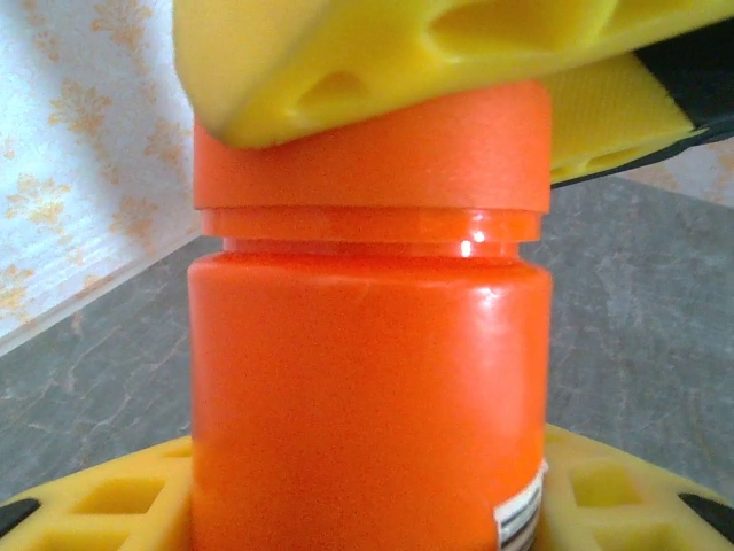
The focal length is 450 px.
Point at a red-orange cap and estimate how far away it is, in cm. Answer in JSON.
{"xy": [373, 161], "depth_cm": 5.0}
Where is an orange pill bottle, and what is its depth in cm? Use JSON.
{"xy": [367, 392], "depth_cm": 5.1}
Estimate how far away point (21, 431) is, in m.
0.355
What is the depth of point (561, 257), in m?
0.466
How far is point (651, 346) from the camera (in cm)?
37.6
